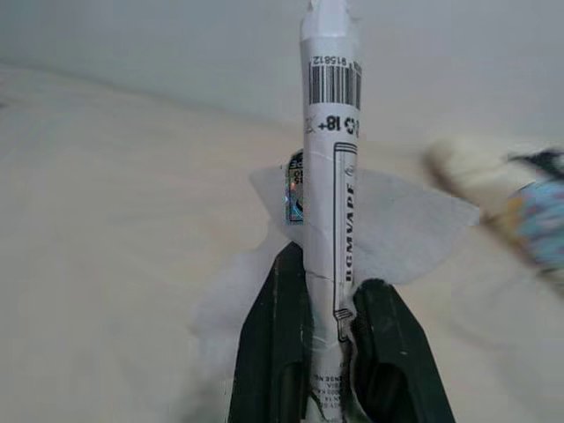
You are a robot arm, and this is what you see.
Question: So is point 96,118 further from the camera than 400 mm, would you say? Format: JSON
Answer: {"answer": true}

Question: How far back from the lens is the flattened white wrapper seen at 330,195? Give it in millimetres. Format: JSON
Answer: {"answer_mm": 77}

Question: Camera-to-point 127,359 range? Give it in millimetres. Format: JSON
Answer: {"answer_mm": 298}

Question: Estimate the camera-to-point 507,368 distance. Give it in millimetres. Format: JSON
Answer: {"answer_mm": 356}

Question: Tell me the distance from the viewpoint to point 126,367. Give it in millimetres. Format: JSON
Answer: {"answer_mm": 292}

